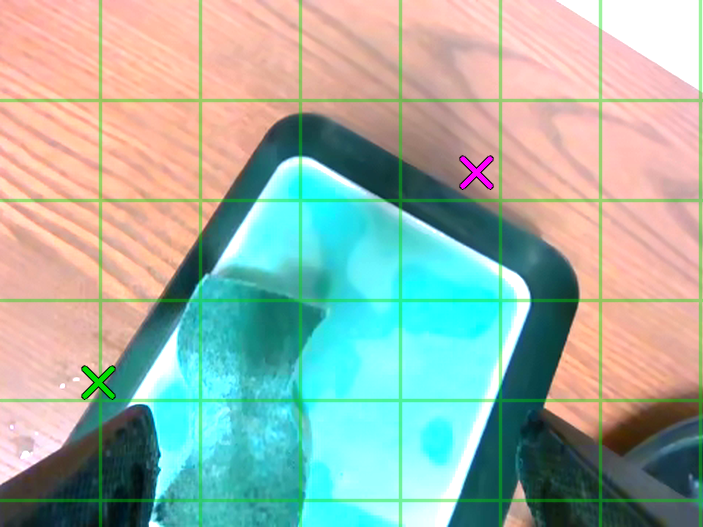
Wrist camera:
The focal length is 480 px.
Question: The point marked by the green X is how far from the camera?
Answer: 23.1 cm

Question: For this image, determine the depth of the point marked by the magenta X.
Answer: 30.9 cm

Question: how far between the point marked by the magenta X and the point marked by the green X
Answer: 25.0 cm

